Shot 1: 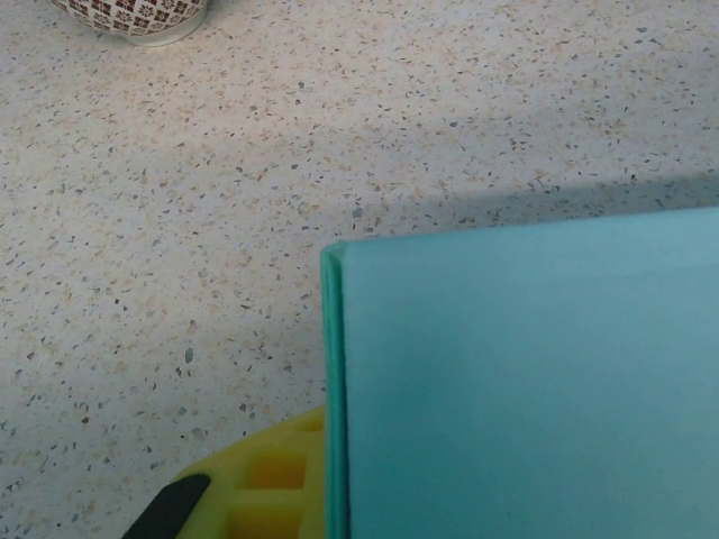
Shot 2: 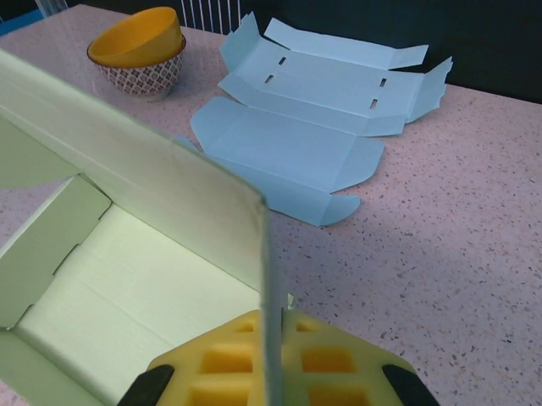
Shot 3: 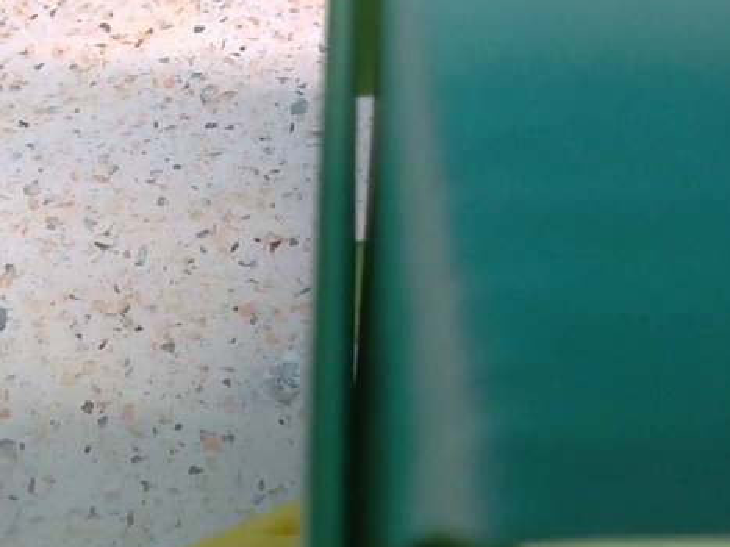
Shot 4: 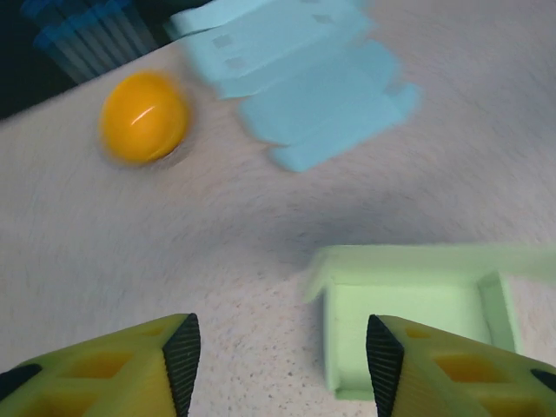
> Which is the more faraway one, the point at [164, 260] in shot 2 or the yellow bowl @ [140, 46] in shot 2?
yellow bowl @ [140, 46] in shot 2
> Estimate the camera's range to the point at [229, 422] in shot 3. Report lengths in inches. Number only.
4.7
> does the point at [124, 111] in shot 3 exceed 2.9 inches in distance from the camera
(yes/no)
yes
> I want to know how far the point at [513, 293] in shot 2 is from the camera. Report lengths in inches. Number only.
10.0
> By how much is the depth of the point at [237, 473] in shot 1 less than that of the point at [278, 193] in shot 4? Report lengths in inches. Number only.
13.5
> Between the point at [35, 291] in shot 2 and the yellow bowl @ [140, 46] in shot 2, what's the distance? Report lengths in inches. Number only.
10.6
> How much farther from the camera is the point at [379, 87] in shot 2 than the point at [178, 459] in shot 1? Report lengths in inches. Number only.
11.3
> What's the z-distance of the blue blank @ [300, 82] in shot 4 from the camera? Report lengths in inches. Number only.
18.1
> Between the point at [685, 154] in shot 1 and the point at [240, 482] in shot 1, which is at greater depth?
point at [685, 154] in shot 1
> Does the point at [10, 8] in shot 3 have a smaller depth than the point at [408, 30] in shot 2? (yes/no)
yes
